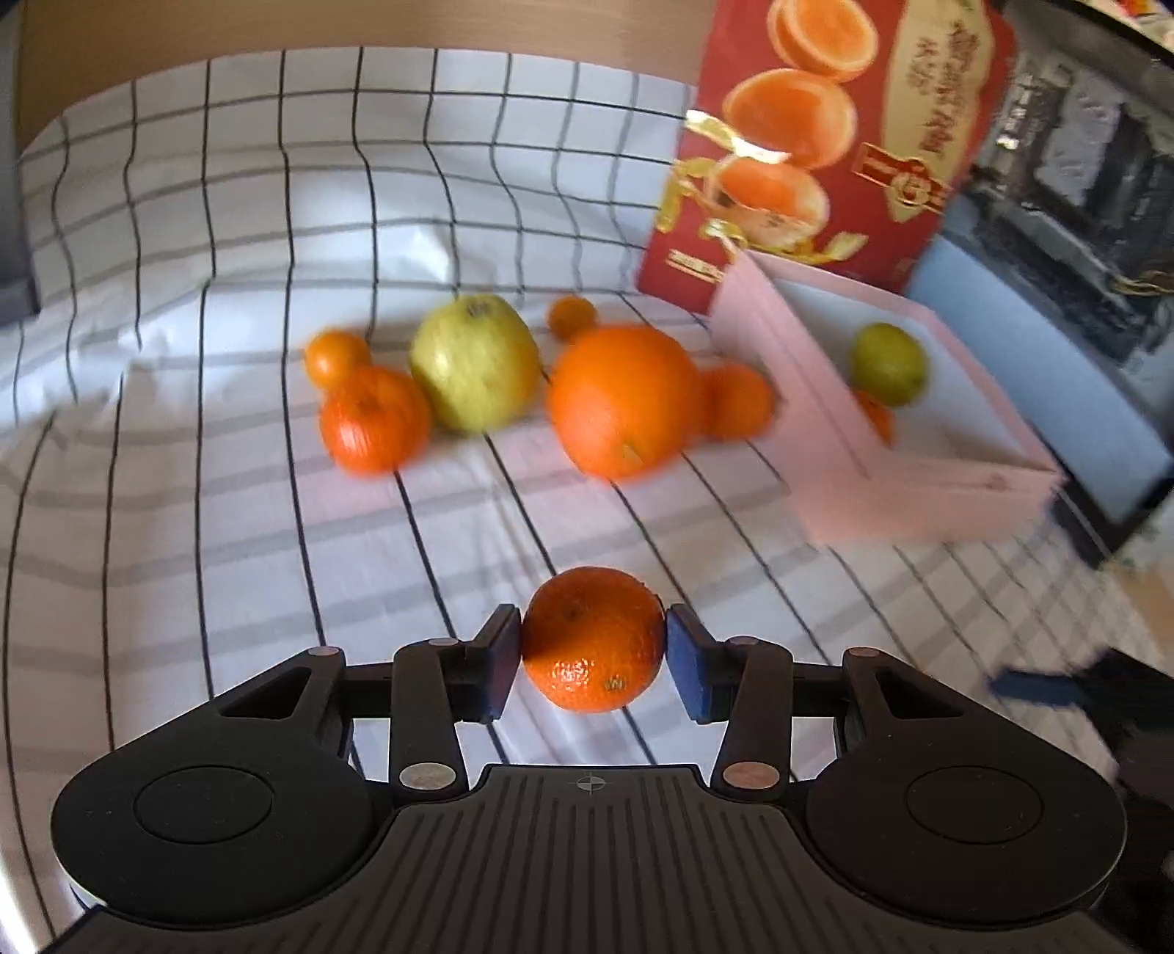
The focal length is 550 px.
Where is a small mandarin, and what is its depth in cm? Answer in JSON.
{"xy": [591, 661], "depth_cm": 12.5}
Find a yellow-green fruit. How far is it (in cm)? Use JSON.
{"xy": [475, 364], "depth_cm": 22.3}
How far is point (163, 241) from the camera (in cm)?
20.6
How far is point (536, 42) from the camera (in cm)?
26.3
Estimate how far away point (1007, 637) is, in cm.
24.7
